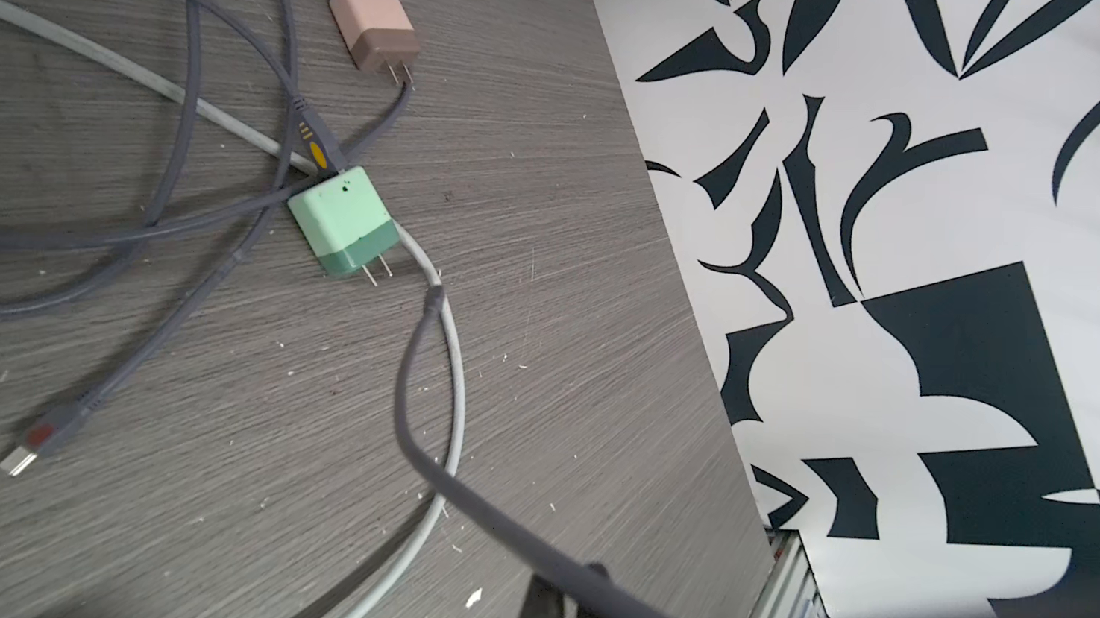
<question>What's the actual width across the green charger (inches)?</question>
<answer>1.7</answer>
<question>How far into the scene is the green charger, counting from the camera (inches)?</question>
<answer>10.6</answer>
